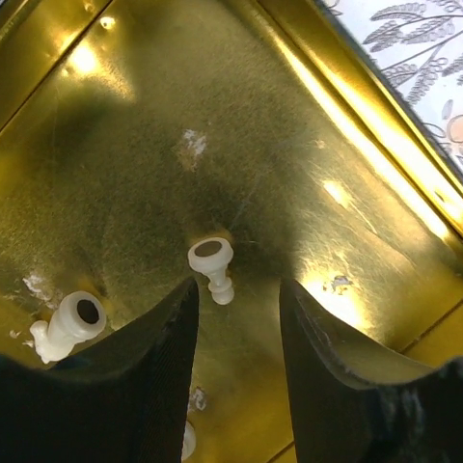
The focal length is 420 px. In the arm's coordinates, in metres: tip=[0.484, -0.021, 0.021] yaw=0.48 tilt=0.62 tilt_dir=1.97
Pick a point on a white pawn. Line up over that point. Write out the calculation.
White pawn: pixel (208, 255)
Where the gripper would land: (238, 277)
Gap right in the image ≈ -0.010 m
Gap up in the image ≈ 0.013 m
Image right, in the arm's axes = (cos(yaw), sin(yaw)) = (cos(0.48), sin(0.48)) = (0.887, 0.462)
Image up, in the arm's axes = (-sin(yaw), cos(yaw)) = (-0.462, 0.887)
Move = gap right × image right + gap up × image up = -0.010 × (0.887, 0.462) + 0.013 × (-0.462, 0.887) = (-0.015, 0.007) m
Goal = tip + move = (0.484, -0.021) + (-0.015, 0.007) = (0.469, -0.014) m
Distance to move = √((-0.015)² + 0.007²) = 0.017 m
Lined up to begin with (within 0.02 m)? 0.017 < 0.02, so yes
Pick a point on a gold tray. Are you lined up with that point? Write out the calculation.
Gold tray: pixel (137, 125)
Where the gripper would land: (238, 277)
Gap right in the image ≈ -0.034 m
Gap up in the image ≈ 0.056 m
Image right, in the arm's axes = (cos(yaw), sin(yaw)) = (cos(0.48), sin(0.48)) = (0.887, 0.462)
Image up, in the arm's axes = (-sin(yaw), cos(yaw)) = (-0.462, 0.887)
Move = gap right × image right + gap up × image up = -0.034 × (0.887, 0.462) + 0.056 × (-0.462, 0.887) = (-0.056, 0.034) m
Goal = tip + move = (0.484, -0.021) + (-0.056, 0.034) = (0.428, 0.013) m
Distance to move = √((-0.056)² + 0.034²) = 0.066 m
Lined up (within 0.02 m)? 0.066 ≥ 0.02, so no
